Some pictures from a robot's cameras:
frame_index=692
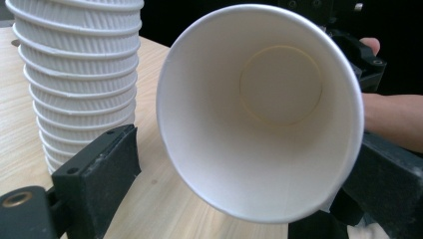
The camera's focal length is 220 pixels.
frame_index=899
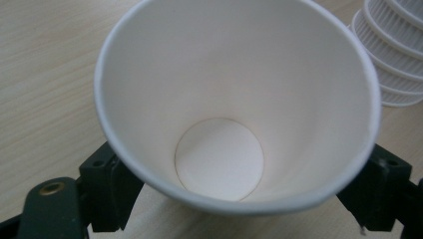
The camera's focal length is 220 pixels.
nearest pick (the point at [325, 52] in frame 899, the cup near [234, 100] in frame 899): The point at [325, 52] in frame 899
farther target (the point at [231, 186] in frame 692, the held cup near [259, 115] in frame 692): The held cup near [259, 115] in frame 692
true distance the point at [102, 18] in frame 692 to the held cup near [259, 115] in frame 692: 112 millimetres
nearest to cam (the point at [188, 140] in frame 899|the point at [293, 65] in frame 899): The point at [293, 65] in frame 899
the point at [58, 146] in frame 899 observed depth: 144 millimetres
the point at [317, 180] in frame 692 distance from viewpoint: 80 millimetres
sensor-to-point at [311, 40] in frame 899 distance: 76 millimetres
